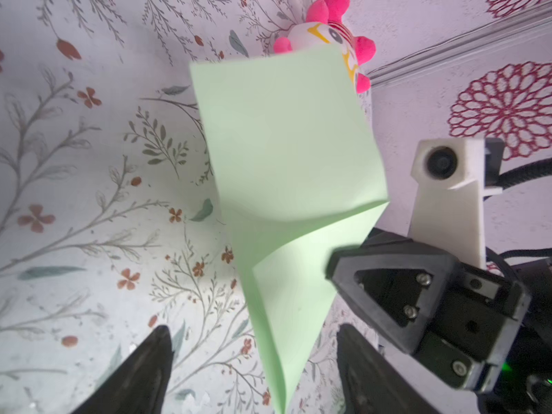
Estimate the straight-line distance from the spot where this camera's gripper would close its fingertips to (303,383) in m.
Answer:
0.307

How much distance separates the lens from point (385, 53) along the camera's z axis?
667mm

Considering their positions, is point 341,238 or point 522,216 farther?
point 522,216

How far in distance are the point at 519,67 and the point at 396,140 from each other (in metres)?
0.267

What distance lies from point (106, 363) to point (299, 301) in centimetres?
13.1

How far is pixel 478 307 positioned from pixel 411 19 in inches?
25.47

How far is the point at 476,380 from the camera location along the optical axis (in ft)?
0.454

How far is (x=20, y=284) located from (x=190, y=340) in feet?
0.397

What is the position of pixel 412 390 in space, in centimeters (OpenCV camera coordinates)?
(3.5, 4.5, 6.5)

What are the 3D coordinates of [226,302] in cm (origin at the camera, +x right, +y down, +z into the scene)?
(-5.0, 8.7, 22.4)

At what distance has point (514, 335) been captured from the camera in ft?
0.464

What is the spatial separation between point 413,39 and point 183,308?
770mm

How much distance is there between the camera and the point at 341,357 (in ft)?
0.304

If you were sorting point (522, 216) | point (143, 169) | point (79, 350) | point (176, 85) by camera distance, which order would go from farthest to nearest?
point (522, 216) > point (176, 85) > point (143, 169) > point (79, 350)

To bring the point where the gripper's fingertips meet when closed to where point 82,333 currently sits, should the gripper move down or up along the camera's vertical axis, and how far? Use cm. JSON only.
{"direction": "down", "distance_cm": 2.2}

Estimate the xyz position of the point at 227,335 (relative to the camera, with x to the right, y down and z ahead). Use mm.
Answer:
(-49, 117, 223)

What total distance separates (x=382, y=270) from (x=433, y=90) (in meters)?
0.691

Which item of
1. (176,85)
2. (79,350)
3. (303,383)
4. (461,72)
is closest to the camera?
(79,350)

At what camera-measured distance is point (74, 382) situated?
127mm

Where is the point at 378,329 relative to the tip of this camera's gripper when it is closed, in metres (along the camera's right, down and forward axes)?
(0.072, 0.022, 0.057)

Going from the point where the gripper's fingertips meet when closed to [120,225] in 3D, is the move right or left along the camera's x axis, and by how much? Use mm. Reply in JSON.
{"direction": "left", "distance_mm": 98}

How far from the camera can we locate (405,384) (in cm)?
6.6

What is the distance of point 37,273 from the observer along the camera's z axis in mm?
116

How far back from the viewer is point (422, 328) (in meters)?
0.153

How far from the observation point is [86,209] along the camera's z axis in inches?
5.30

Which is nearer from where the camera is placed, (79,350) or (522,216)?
(79,350)

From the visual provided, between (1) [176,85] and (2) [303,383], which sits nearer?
(1) [176,85]
